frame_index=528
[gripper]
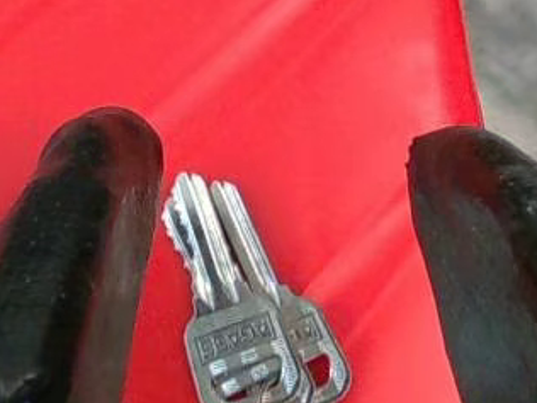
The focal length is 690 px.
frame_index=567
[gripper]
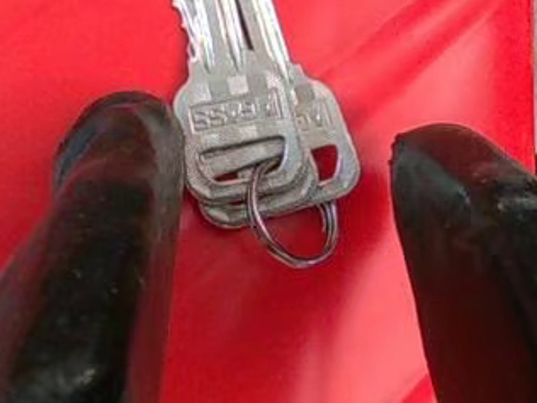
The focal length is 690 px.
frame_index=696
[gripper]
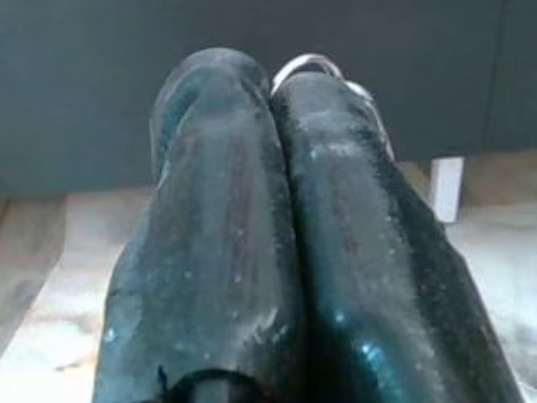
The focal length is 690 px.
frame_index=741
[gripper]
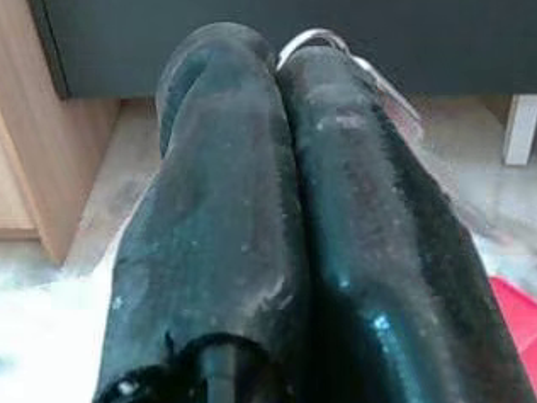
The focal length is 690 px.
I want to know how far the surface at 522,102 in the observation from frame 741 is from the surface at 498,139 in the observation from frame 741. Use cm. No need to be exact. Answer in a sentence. The surface at 498,139 in the observation from frame 741 lies at a distance from the surface at 522,102 in the observation from frame 741 of about 16 cm.
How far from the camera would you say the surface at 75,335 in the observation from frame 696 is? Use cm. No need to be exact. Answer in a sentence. The surface at 75,335 in the observation from frame 696 is at a depth of 107 cm.
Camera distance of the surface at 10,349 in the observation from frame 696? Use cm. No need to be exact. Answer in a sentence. The depth of the surface at 10,349 in the observation from frame 696 is 105 cm.
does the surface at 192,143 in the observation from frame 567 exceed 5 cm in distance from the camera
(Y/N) Y
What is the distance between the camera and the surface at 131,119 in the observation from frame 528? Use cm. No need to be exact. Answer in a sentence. The surface at 131,119 in the observation from frame 528 sits 9 cm from the camera.
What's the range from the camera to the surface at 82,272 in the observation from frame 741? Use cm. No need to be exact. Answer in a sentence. The estimated depth of the surface at 82,272 in the observation from frame 741 from the camera is 113 cm.
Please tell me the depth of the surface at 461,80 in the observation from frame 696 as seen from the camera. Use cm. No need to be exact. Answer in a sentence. The range from the camera to the surface at 461,80 in the observation from frame 696 is 87 cm.
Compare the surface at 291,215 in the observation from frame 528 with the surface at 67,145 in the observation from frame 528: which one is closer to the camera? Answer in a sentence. Between the surface at 291,215 in the observation from frame 528 and the surface at 67,145 in the observation from frame 528, the one more in the foreground is the surface at 67,145 in the observation from frame 528.
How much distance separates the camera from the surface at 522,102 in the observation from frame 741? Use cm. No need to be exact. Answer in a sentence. From where the picture was taken, the surface at 522,102 in the observation from frame 741 is about 115 cm away.
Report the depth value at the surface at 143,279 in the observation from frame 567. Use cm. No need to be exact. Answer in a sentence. Seen from the camera, the surface at 143,279 in the observation from frame 567 lies at a depth of 6 cm.
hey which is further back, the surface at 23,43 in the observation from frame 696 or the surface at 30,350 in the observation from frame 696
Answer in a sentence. Out of the surface at 23,43 in the observation from frame 696 and the surface at 30,350 in the observation from frame 696, the one further from the camera is the surface at 30,350 in the observation from frame 696.
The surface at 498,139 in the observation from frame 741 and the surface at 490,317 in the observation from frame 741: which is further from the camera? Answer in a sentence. Of the surface at 498,139 in the observation from frame 741 and the surface at 490,317 in the observation from frame 741, the camera is farther from the surface at 498,139 in the observation from frame 741.
